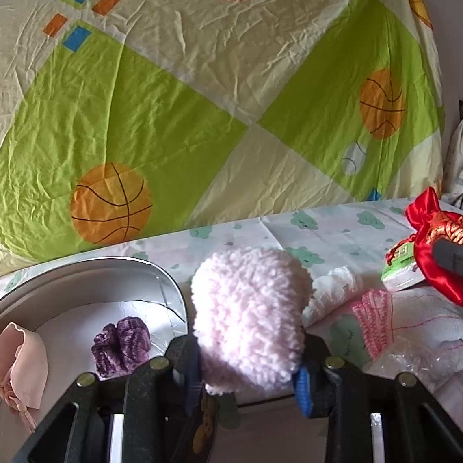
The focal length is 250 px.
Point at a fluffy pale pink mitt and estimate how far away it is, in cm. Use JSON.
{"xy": [249, 320], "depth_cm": 8.7}
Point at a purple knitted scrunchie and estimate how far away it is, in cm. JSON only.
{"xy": [122, 343], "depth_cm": 17.0}
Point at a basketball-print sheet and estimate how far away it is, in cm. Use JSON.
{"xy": [173, 98], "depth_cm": 29.8}
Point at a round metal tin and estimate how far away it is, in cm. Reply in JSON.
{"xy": [50, 273], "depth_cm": 22.2}
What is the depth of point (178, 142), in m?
0.34
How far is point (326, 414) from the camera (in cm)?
6.5
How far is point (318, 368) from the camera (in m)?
0.08
